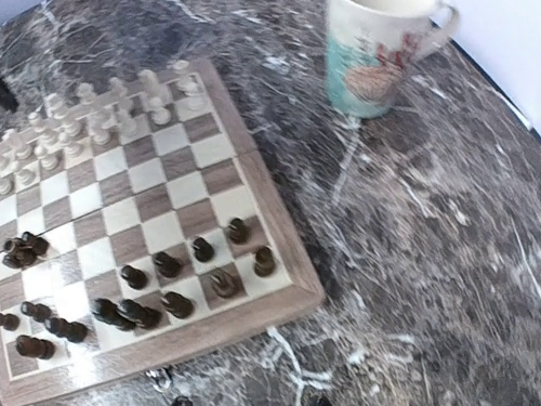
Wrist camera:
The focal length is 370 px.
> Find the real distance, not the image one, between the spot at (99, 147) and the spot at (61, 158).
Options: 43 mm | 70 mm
43 mm
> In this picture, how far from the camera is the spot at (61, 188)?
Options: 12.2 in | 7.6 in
12.2 in
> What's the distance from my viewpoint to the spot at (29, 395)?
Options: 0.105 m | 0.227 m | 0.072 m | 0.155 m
0.227 m
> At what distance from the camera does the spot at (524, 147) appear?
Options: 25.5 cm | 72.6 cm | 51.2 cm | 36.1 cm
36.1 cm
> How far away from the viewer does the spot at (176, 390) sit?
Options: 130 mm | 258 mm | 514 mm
258 mm
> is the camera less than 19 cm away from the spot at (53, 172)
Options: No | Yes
No
